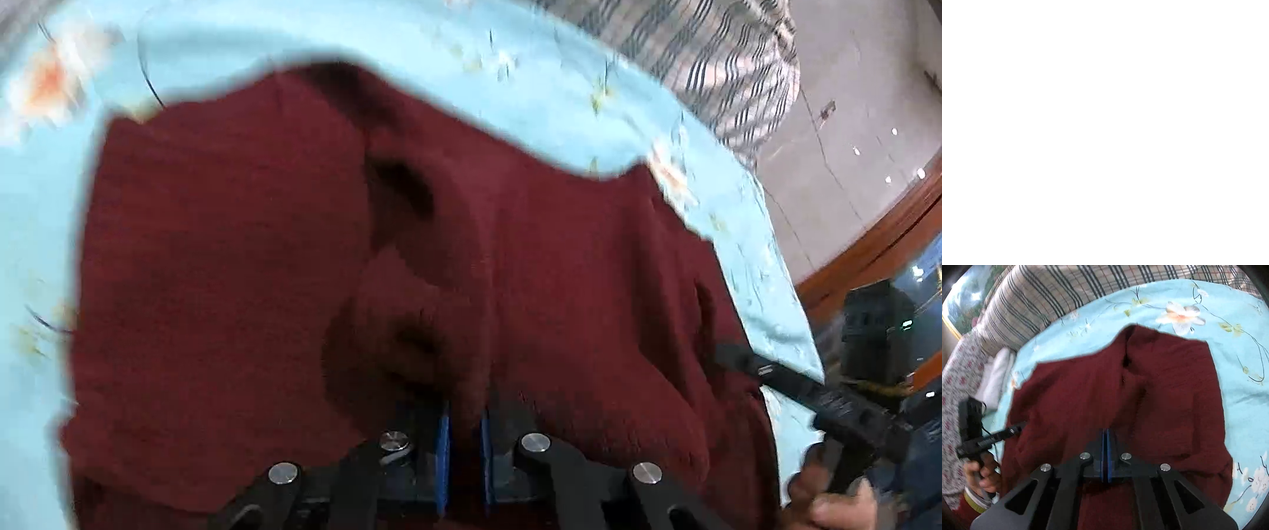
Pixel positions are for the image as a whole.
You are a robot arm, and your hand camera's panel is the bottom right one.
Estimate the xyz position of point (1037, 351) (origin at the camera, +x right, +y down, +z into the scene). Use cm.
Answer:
(-23.4, -17.4, 37.6)

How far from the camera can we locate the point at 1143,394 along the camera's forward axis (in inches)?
5.93

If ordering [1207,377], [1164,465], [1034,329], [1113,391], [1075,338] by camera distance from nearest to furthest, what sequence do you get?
[1164,465], [1207,377], [1113,391], [1075,338], [1034,329]

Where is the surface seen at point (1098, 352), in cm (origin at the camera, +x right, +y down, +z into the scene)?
(-1.1, -9.2, 22.9)

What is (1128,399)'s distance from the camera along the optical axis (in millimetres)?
149

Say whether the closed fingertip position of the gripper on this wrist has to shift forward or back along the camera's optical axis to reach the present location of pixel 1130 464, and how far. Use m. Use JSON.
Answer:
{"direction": "back", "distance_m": 0.057}

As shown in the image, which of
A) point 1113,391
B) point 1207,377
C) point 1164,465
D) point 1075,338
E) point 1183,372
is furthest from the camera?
point 1075,338

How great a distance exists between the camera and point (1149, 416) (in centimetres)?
13.4

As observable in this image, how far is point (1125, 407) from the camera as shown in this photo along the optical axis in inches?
5.81

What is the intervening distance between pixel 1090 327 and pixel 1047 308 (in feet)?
0.687

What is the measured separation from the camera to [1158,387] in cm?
14.3

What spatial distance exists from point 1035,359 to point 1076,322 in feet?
0.583

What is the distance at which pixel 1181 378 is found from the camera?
0.128 meters

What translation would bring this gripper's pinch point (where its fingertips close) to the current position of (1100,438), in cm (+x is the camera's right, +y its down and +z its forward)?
(-0.4, -0.5, -2.9)

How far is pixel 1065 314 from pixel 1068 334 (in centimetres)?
10.3

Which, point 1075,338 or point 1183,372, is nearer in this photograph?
point 1183,372

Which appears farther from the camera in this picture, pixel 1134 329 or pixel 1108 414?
pixel 1134 329

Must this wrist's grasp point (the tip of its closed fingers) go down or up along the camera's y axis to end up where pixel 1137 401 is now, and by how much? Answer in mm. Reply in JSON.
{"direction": "up", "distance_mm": 35}

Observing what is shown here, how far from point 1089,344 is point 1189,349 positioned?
0.207 m

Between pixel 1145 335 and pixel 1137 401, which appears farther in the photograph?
pixel 1145 335

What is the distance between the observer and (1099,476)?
0.064 meters

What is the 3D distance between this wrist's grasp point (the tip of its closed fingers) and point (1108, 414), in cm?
3.0

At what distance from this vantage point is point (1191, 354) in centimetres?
12.4

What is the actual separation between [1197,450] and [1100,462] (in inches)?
3.85

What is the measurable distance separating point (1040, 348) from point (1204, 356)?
453 mm

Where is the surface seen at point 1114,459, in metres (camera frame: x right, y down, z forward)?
(0.007, 0.039, 0.076)

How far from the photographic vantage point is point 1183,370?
12.5cm
